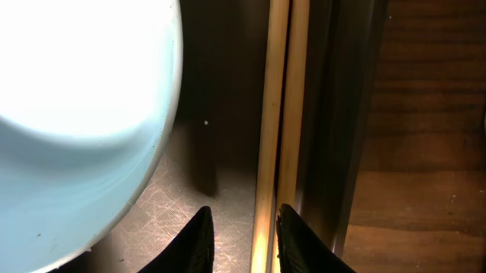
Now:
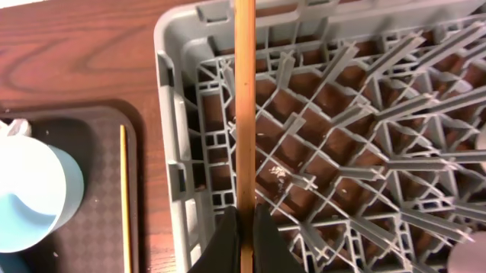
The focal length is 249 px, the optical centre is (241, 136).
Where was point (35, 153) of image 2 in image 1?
out of view
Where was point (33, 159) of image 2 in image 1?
out of view
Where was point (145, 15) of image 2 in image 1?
out of view
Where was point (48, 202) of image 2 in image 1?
[54, 106]
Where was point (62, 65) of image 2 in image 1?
out of view
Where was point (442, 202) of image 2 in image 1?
out of view
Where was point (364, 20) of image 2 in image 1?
out of view
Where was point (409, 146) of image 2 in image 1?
out of view
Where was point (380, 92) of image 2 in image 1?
out of view
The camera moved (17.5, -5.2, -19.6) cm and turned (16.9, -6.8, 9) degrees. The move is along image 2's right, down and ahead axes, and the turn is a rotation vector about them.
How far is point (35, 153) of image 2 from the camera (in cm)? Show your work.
In image 1: out of view, so can't triangulate
Estimated depth ≈ 29.4 cm
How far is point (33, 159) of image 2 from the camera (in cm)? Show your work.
In image 1: out of view, so can't triangulate
Estimated depth ≈ 29.8 cm
